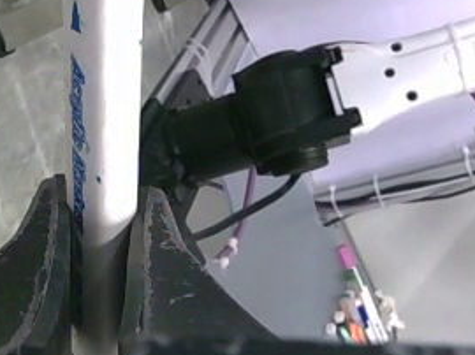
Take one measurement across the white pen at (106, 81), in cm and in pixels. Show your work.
Physical size ≈ 1.1 cm
Opposite edges: (67, 80), (139, 82)
Size in pixels = sqrt((139 - 67)^2 + (82 - 80)^2) = 72 px
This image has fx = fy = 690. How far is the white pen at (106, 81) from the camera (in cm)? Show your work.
Distance = focal length * physical size / size in pixels = 690 * 1.1 / 72 = 10.5 cm
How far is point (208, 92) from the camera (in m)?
0.66
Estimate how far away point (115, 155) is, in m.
0.11
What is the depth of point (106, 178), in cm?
11.4
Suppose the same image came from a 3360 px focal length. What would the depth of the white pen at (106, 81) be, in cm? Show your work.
Distance = focal length * physical size / size in pixels = 3360 * 1.1 / 72 = 51.3 cm
